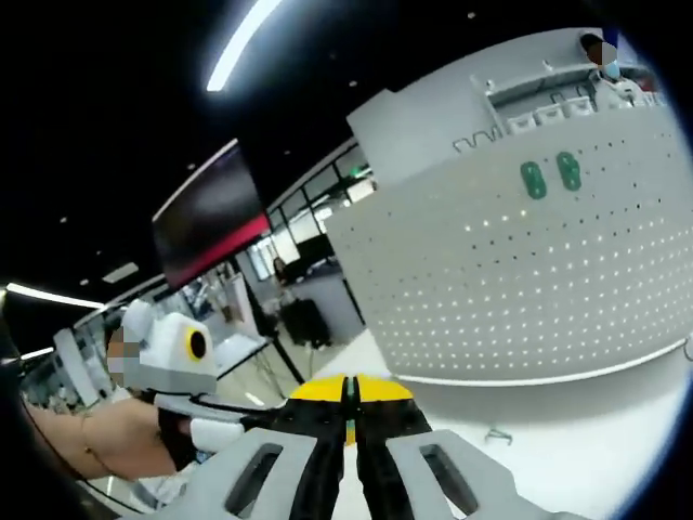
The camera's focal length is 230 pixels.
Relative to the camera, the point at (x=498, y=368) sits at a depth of 12 inches.
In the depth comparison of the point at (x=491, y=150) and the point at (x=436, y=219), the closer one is the point at (x=491, y=150).
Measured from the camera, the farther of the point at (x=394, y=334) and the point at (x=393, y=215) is the point at (x=394, y=334).
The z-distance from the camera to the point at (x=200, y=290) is 158 inches.
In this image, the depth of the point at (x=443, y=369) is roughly 15 inches.
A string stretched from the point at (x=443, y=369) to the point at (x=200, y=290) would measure 193 inches.
